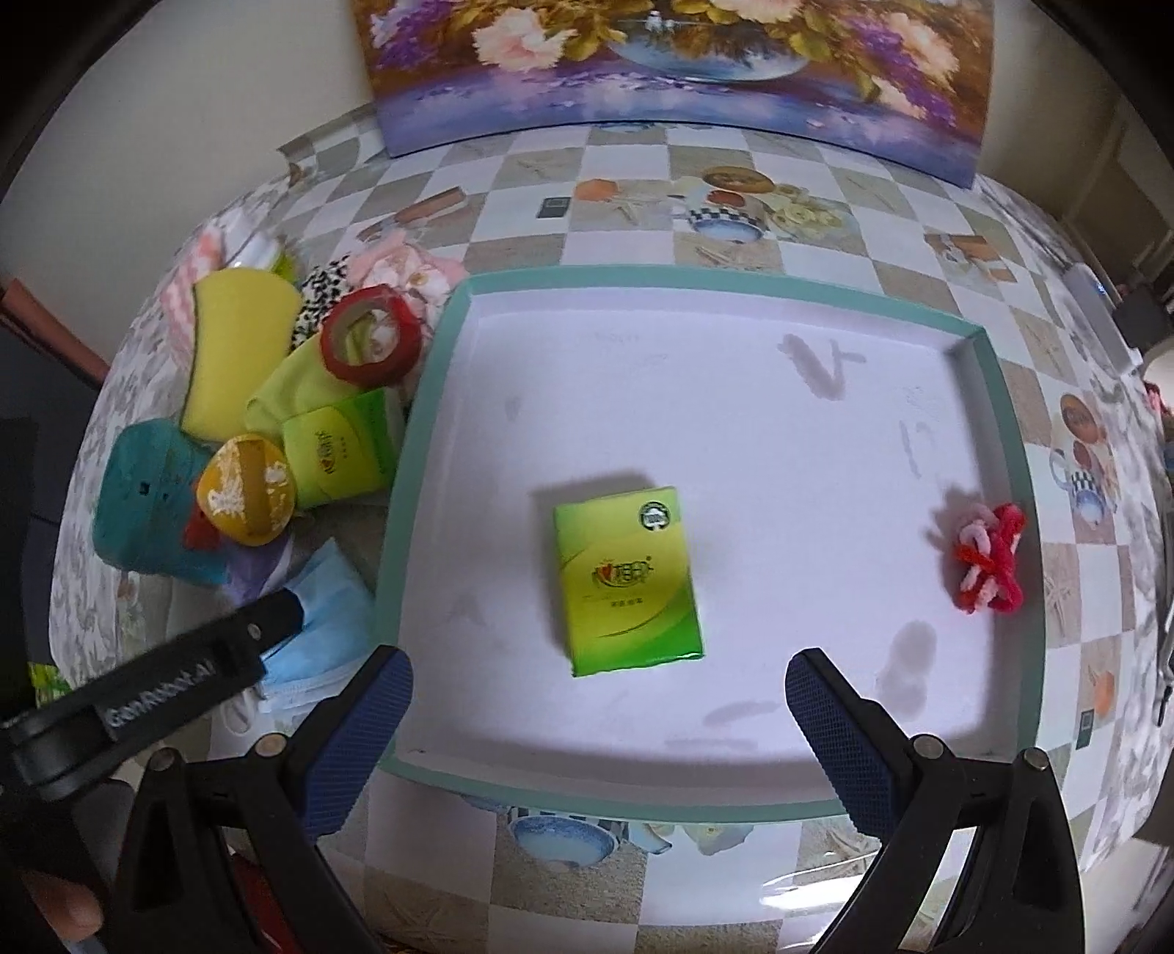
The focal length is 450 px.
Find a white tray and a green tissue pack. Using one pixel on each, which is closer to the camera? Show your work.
White tray: at (825, 488), depth: about 18.0 cm
Green tissue pack: at (625, 581), depth: about 15.4 cm
Depths: 15.4 < 18.0
Closer to the camera: green tissue pack
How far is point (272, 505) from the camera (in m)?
0.17
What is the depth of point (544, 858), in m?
0.15
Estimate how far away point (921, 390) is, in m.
0.19
